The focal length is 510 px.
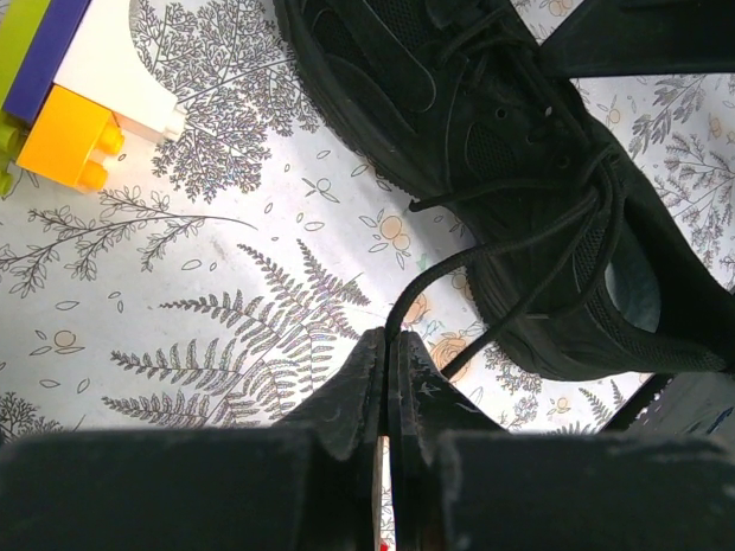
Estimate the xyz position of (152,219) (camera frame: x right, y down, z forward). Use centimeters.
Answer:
(-9.4, -2.4, 23.0)

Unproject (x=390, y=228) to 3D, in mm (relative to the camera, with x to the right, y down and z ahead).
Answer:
(13, -25, 269)

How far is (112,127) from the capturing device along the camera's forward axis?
19.9 centimetres

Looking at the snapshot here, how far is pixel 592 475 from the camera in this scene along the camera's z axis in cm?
3.0

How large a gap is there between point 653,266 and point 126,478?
25.6 cm

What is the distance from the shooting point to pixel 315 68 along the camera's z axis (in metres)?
0.232

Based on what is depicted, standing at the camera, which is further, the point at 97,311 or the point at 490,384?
the point at 490,384

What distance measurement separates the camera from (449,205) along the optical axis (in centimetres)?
24.6

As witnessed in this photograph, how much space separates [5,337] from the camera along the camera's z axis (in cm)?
21.4

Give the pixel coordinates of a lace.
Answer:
[430, 274]

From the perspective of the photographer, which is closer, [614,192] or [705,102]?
[614,192]

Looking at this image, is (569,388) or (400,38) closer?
(400,38)

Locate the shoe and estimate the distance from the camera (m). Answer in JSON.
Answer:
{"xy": [515, 166], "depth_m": 0.206}

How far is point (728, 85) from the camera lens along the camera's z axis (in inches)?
13.98

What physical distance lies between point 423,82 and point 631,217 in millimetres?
116

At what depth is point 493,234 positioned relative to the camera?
23.3cm

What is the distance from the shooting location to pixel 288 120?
0.811ft

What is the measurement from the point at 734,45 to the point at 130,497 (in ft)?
0.669

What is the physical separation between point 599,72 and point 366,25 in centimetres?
9.2
